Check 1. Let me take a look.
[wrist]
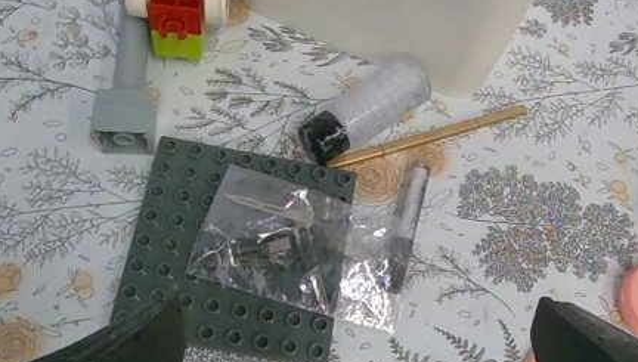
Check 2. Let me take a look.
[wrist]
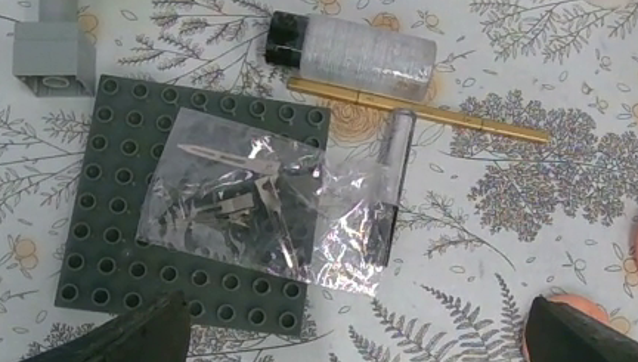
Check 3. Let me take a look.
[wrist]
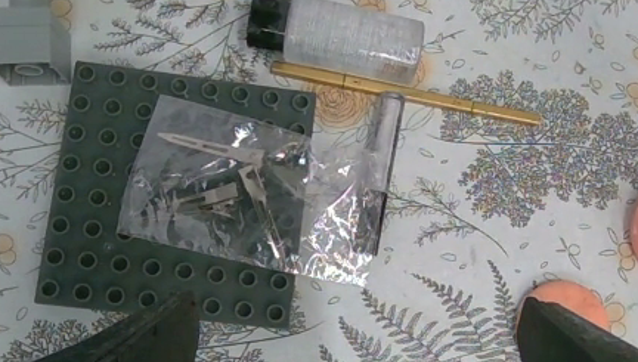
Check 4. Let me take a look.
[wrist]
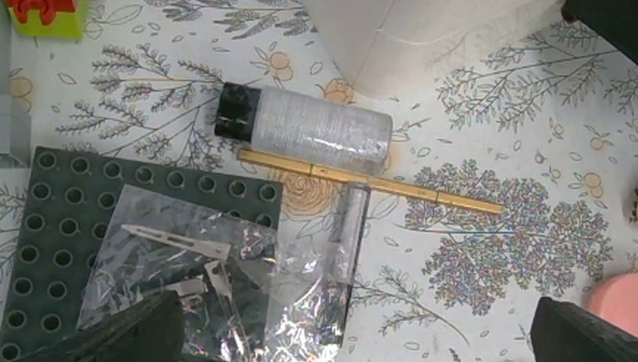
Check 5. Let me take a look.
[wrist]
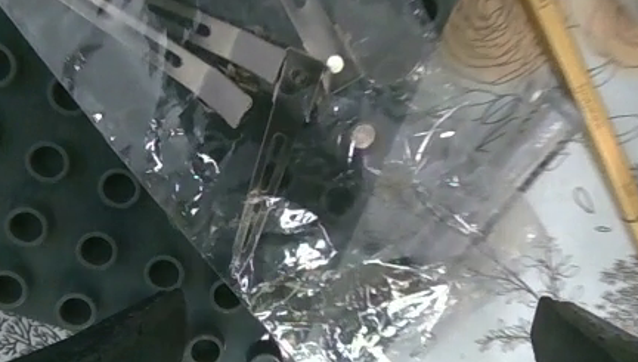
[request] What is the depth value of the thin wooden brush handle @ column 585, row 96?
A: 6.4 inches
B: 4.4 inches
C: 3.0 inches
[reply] A
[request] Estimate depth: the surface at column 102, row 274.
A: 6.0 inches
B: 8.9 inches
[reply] A
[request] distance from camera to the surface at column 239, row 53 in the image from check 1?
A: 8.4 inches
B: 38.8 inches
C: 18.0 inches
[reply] C
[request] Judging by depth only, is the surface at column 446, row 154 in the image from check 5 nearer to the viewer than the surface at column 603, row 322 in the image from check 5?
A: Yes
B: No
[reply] B
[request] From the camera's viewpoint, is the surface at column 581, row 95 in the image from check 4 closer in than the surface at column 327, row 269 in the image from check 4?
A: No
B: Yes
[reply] A
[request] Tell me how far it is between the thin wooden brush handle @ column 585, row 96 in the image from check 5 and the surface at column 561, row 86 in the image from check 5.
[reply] 0.3 inches
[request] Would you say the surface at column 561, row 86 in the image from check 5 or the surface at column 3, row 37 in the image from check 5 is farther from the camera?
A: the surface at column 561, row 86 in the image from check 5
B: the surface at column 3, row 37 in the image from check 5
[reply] A
